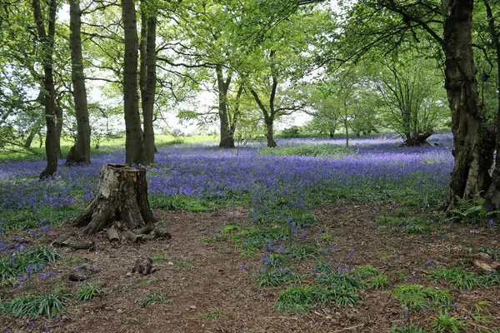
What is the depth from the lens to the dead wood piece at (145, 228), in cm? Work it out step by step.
Edge pixels: (133, 232), (154, 223)
Actual size across the line of sight ~ 41.0 cm
Size in pixels = sqrt((154 - 133)**2 + (232 - 223)**2) = 23 px
Focal length ~ 320 px
Distance = focal length * actual size / size in pixels = 320 * 41.0 / 23 = 570.4 cm
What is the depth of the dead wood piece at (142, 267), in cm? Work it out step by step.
Edge pixels: (131, 268), (153, 268)
Actual size across the line of sight ~ 29.2 cm
Size in pixels = 153 - 131 = 22 px
Distance = focal length * actual size / size in pixels = 320 * 29.2 / 22 = 424.7 cm
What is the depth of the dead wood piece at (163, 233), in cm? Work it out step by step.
Edge pixels: (153, 233), (171, 234)
Actual size across the line of sight ~ 30.6 cm
Size in pixels = sqrt((171 - 153)**2 + (234 - 233)**2) = 18 px
Distance = focal length * actual size / size in pixels = 320 * 30.6 / 18 = 544.0 cm
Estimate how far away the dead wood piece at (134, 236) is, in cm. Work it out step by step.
Edge pixels: (124, 234), (142, 240)
Actual size across the line of sight ~ 33.0 cm
Size in pixels = sqrt((142 - 124)**2 + (240 - 234)**2) = 19 px
Distance = focal length * actual size / size in pixels = 320 * 33.0 / 19 = 555.8 cm
